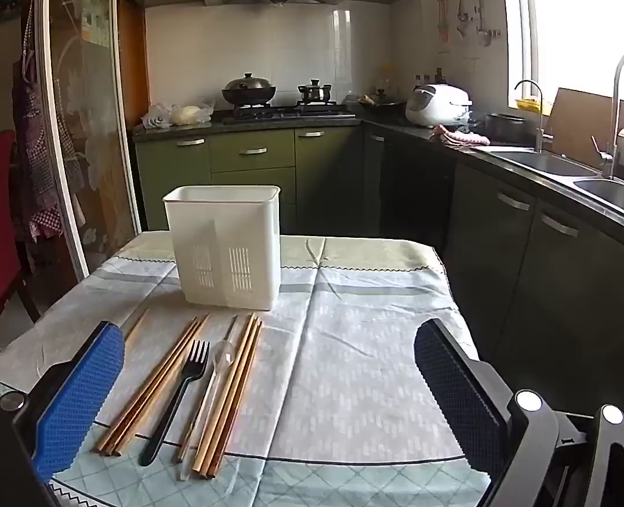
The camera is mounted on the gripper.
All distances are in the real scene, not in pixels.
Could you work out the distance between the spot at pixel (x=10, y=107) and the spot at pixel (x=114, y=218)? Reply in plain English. The spot at pixel (x=114, y=218) lies at a distance from the spot at pixel (x=10, y=107) of about 1.67 m.
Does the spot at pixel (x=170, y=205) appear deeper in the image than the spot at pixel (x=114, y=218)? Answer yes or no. No.
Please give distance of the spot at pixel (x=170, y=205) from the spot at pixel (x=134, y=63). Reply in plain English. Taking depth into account, the spot at pixel (x=170, y=205) and the spot at pixel (x=134, y=63) are 1.89 m apart.
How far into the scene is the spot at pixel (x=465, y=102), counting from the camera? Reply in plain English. Measured from the camera, the spot at pixel (x=465, y=102) is 1.54 m away.
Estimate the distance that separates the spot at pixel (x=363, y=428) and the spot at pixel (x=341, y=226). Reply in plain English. The real-world distance between the spot at pixel (x=363, y=428) and the spot at pixel (x=341, y=226) is approximately 1.92 m.
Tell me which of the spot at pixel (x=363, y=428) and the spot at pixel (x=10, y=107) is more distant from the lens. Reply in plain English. Looking at the spot at pixel (x=363, y=428) and the spot at pixel (x=10, y=107), the one further back is the spot at pixel (x=10, y=107).
